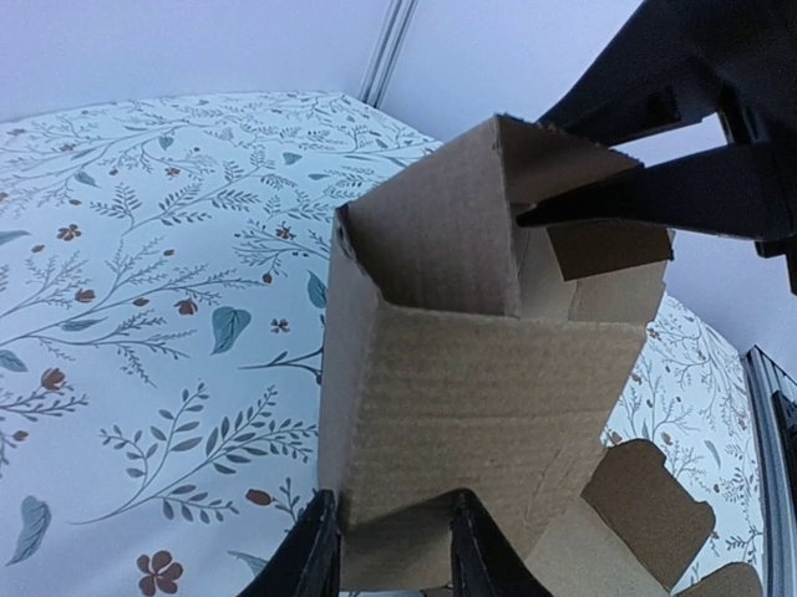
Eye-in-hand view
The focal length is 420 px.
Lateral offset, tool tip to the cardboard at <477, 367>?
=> 15mm right.
